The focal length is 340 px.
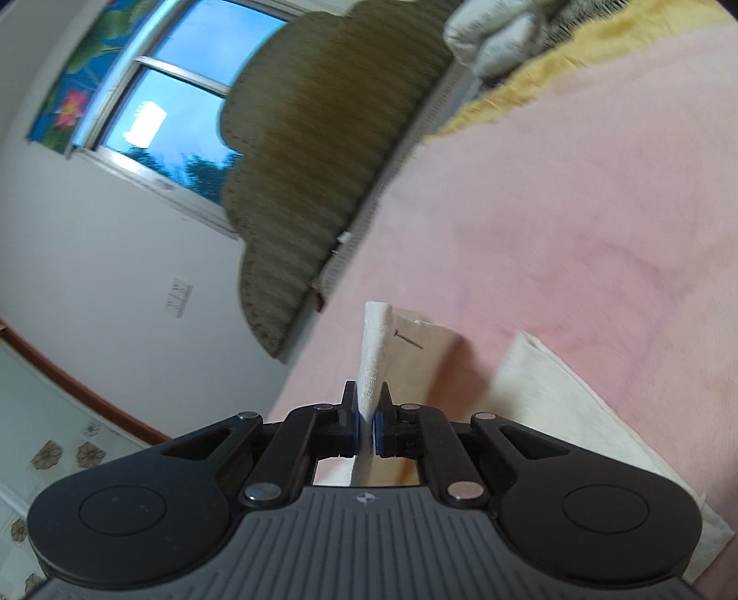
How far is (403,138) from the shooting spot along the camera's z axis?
132.1 centimetres

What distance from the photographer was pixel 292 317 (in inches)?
56.72

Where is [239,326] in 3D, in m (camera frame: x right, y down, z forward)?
(-0.571, 0.063, 1.454)

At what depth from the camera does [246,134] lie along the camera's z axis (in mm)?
1231

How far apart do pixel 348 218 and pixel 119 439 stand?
5.144ft

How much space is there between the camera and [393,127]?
131.6cm

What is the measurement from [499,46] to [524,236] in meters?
0.519

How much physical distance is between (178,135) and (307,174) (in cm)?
67.2

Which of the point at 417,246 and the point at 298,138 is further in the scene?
the point at 298,138

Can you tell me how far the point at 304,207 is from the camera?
4.394ft

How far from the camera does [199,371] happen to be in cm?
147.3

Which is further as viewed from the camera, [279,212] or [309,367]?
[279,212]

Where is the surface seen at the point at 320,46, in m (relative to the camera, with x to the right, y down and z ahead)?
(-0.207, -1.157, 1.171)

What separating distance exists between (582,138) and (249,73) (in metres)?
1.483

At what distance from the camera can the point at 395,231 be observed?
20.49 inches

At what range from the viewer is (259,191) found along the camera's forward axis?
1297 millimetres

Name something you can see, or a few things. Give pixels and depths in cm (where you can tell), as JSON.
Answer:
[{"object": "pants", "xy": [376, 355]}, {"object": "window", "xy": [161, 93]}, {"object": "yellow blanket", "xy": [530, 87], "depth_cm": 33.4}]

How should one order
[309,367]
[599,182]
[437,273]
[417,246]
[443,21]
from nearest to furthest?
[599,182]
[437,273]
[417,246]
[309,367]
[443,21]
